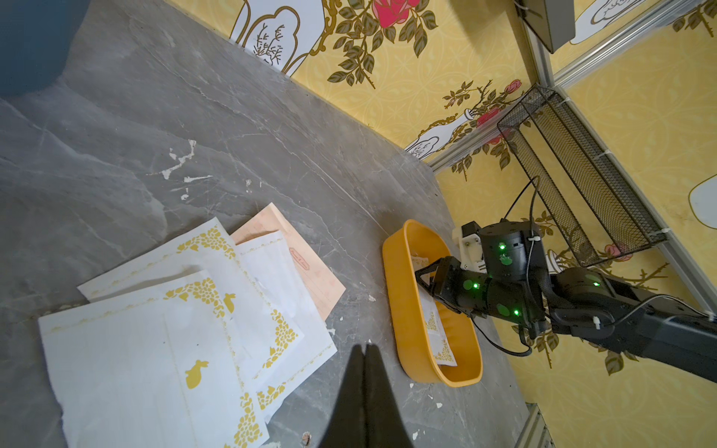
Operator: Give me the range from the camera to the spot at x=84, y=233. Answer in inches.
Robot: 7in.
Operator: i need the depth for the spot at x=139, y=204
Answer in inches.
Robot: 9in.
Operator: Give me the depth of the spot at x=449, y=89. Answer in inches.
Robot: 26in.
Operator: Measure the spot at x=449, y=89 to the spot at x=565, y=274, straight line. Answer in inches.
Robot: 21in.
